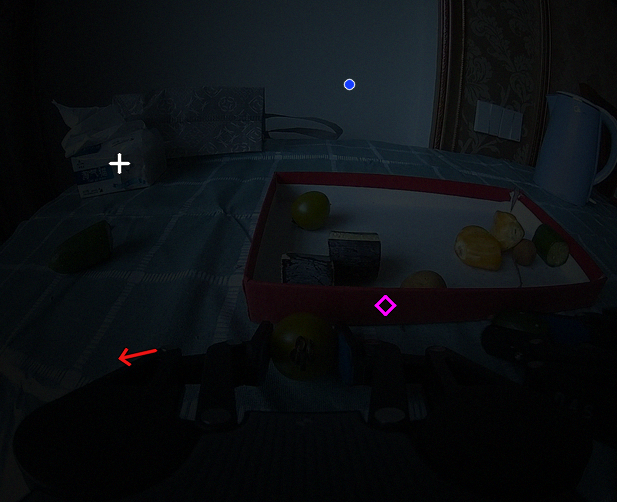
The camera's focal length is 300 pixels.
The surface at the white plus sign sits 341 millimeters from the camera.
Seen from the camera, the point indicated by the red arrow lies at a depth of 145 millimeters.
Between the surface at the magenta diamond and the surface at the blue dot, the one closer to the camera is the surface at the magenta diamond.
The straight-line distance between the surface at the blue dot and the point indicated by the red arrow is 758 millimeters.
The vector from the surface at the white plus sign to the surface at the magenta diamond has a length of 388 millimeters.
